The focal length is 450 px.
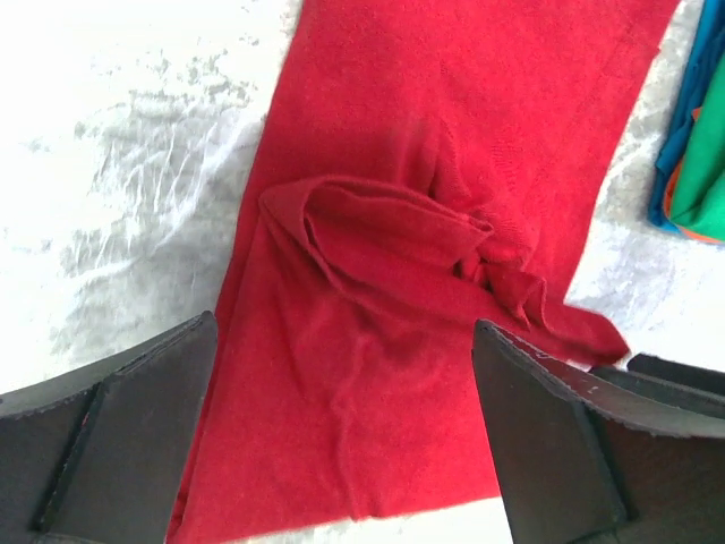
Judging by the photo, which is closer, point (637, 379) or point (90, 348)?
point (90, 348)

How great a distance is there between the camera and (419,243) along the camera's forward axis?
8.49 inches

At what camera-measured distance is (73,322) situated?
172 mm

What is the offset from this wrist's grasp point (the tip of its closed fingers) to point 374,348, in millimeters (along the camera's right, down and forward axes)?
(13, 21, 84)

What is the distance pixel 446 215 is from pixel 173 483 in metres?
0.154

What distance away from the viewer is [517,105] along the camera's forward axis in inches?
9.86

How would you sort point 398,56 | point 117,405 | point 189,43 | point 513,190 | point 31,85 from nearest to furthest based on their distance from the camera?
point 117,405 → point 31,85 → point 189,43 → point 398,56 → point 513,190

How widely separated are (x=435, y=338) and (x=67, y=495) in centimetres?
19.7

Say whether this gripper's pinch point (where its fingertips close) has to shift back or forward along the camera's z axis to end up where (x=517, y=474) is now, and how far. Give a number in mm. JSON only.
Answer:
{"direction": "back", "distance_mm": 43}

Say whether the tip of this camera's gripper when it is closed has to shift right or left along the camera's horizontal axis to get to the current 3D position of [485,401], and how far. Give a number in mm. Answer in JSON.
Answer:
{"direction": "right", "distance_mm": 43}

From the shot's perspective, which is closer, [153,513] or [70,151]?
[153,513]

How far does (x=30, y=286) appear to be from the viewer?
0.162m

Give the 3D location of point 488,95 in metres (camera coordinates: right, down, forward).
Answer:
(0.068, -0.096, 0.236)

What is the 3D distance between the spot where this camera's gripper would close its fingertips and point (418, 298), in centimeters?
7.1

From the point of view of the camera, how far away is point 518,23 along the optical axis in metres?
0.240

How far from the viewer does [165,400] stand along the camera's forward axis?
111 millimetres

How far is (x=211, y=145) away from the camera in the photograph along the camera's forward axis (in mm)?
182

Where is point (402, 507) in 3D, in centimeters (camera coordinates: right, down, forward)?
(2.6, 14.5, 27.5)

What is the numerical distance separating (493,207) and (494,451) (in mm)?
139

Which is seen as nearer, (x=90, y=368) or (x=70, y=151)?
(x=90, y=368)

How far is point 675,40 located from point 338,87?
30.1 cm

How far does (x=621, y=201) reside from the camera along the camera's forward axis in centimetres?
35.0

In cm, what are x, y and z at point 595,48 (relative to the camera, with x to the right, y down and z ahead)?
(14.6, -14.1, 27.3)

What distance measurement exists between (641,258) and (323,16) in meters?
0.348

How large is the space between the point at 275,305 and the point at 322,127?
81 millimetres

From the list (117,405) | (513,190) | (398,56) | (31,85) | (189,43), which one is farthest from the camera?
(513,190)

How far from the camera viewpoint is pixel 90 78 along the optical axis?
155 mm
